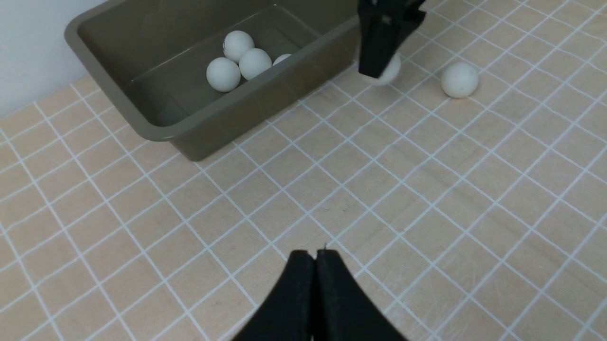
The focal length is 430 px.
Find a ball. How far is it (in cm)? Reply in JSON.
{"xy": [460, 74], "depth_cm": 47.8}
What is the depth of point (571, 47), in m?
0.539
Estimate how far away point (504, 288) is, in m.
0.375
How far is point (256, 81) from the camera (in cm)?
40.7
